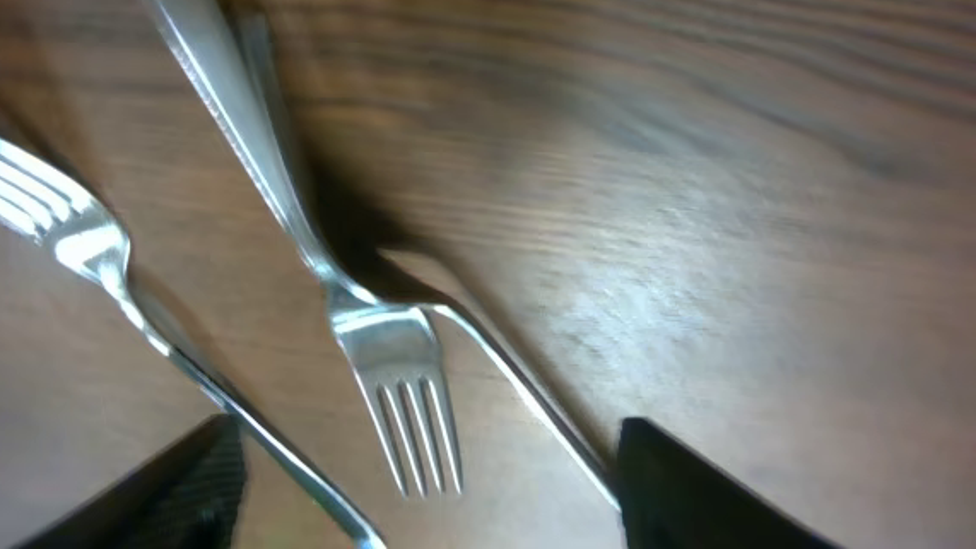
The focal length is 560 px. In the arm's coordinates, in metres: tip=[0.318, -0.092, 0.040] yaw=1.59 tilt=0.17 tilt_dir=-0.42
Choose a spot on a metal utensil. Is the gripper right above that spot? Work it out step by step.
Metal utensil: pixel (382, 327)
Where the gripper would land: (440, 268)
Offset right in the picture ≈ -0.015 m
Offset up in the picture ≈ -0.021 m
Picture right, in the arm's axes = (cos(yaw), sin(yaw)) = (cos(1.59), sin(1.59)) = (-0.019, 1.000)
Picture up, in the arm's axes = (-sin(yaw), cos(yaw)) = (-1.000, -0.019)
Move = offset right × picture right + offset up × picture up = -0.015 × (-0.019, 1.000) + (-0.021) × (-1.000, -0.019) = (0.021, -0.015) m
Goal = tip + move = (0.318, -0.092) + (0.021, -0.015) = (0.339, -0.107) m
Distance to move = √(0.021² + (-0.015)²) = 0.026 m
Lined up (within 0.02 m)? 0.026 ≥ 0.02, so no
